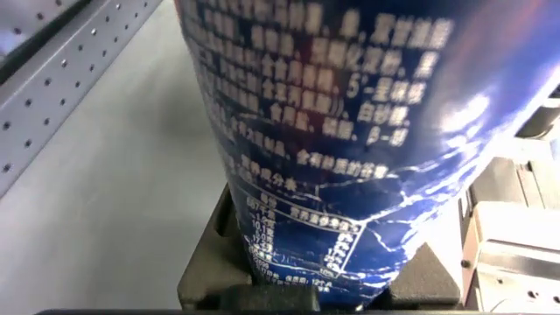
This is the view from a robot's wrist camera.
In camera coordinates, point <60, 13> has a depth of 28 centimeters.
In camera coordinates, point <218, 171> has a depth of 26 centimeters.
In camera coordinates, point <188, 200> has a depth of 25 centimeters.
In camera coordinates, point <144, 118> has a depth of 30 centimeters.
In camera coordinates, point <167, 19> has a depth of 40 centimeters.
